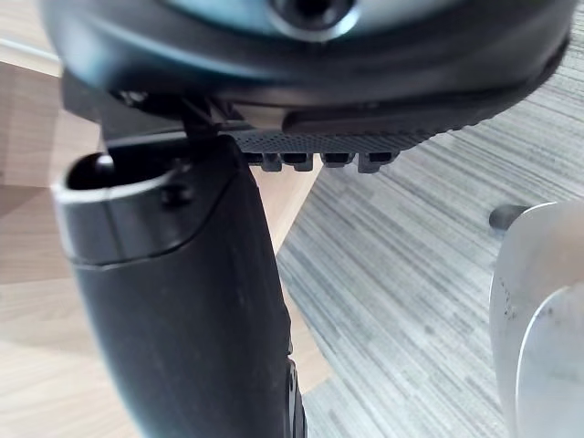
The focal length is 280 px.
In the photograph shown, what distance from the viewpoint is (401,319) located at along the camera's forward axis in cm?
75.0

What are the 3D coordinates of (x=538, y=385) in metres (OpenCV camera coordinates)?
(0.158, 0.104, 0.178)

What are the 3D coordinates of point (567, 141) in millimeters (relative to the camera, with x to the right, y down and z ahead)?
(531, -165, 536)

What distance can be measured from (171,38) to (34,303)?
28.04 inches

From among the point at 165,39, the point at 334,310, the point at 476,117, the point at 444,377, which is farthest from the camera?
the point at 334,310

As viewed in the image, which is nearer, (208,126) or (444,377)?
(208,126)

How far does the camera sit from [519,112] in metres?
0.588

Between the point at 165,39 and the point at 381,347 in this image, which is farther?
the point at 381,347

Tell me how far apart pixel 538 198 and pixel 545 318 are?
525 millimetres

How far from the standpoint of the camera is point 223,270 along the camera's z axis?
55 mm

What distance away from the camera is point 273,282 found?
6.9 centimetres

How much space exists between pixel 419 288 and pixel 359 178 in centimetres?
35.7

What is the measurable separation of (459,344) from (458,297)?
4.34 inches

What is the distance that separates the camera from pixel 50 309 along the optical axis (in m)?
0.542

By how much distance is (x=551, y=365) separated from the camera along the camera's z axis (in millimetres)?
175

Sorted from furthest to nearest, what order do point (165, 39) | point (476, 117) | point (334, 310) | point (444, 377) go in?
point (334, 310), point (444, 377), point (476, 117), point (165, 39)

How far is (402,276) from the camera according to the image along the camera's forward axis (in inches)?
29.52

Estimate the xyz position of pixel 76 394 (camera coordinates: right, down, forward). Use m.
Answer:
(-0.380, 0.291, 0.473)

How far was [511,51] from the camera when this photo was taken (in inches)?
2.04

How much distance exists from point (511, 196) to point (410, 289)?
0.316 m

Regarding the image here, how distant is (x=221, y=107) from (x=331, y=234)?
860mm

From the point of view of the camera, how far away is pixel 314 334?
942 mm

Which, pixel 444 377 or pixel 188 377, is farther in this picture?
pixel 444 377
